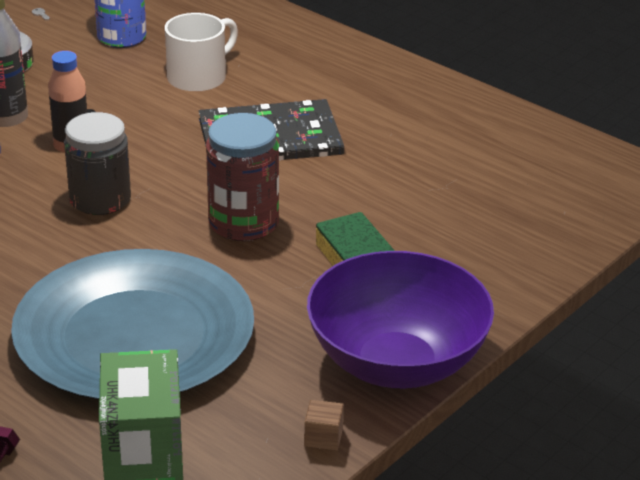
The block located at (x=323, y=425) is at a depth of 160cm.
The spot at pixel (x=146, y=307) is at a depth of 180cm.
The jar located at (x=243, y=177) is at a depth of 185cm.
